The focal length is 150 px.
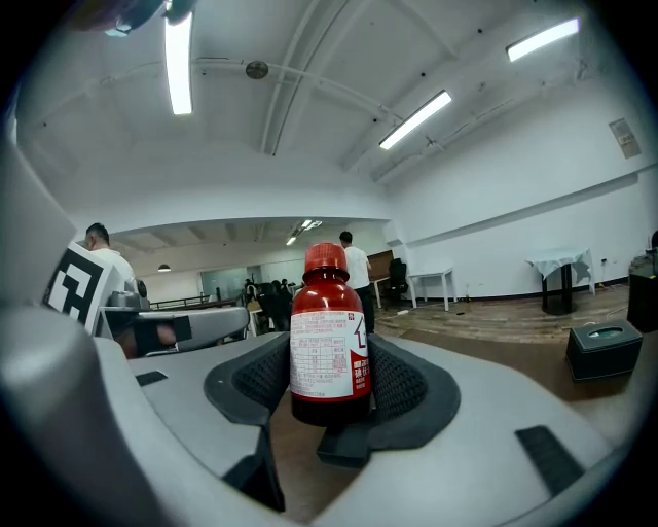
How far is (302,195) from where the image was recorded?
2.894 meters

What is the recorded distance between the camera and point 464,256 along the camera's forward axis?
2730 mm

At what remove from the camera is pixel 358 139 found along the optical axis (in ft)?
9.030

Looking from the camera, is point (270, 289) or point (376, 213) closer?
point (270, 289)

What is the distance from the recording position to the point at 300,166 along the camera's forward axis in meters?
2.970

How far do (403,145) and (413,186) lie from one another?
1013mm

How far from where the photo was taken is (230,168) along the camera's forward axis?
91.41 inches

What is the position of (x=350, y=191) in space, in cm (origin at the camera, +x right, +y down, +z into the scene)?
(46.7, -156.5, 345.0)

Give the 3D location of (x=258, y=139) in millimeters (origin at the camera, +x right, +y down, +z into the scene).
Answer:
(-1366, -2294, 2407)

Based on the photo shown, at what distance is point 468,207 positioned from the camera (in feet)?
8.015

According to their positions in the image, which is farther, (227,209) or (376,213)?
(376,213)

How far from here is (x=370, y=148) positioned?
109.80 inches

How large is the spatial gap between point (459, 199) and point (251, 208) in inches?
157.88

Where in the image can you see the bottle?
[330,344]

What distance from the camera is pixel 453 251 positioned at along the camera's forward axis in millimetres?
2911

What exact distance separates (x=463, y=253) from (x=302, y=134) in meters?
4.039

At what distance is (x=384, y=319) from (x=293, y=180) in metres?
3.448
